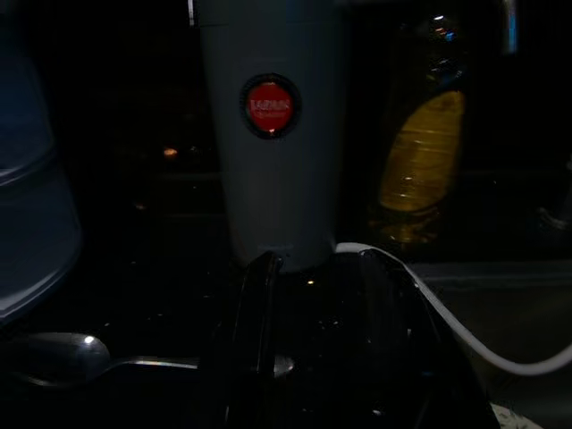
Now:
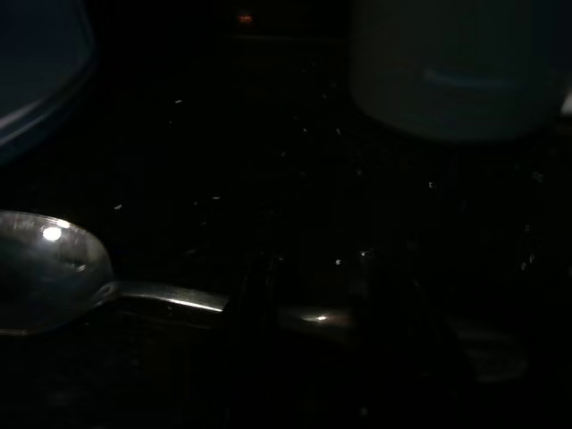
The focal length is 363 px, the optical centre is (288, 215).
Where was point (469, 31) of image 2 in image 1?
[266, 225]
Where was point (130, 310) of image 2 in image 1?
[108, 369]
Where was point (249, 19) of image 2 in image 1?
[168, 202]
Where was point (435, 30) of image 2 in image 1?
[252, 224]
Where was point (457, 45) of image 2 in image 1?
[263, 230]
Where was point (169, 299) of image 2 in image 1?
[127, 362]
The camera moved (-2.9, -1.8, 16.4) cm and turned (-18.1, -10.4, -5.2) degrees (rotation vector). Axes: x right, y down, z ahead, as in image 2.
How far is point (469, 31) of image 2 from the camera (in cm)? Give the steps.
In image 1: (266, 225)
Lens distortion: small
Corrected for the turn = (266, 225) rotated by (18.1, 10.4, 5.2) degrees = (338, 108)
Disparity in x = 338 − 469 = -131 px
Pixels from centre = 338 − 288 = 50 px
Depth = (focal length × move right − pixels from centre × move ahead) / disparity = (363 × (-2.9) − 50 × 16.4) / (-131) = (-1052.7 − 820) / (-131) = -1872.7 / (-131) = 14.3 cm
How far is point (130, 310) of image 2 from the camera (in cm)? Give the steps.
In image 1: (108, 369)
Lens distortion: small
Corrected for the turn = (108, 369) rotated by (18.1, 10.4, 5.2) degrees = (187, 229)
Disparity in y = 229 − 310 = -81 px
Pixels from centre = 229 − 215 = 14 px
Depth = (focal length × move down − pixels from centre × move ahead) / disparity = (363 × (-1.8) − 14 × 16.4) / (-81) = (-653.4 − 229.6) / (-81) = -883 / (-81) = 10.9 cm
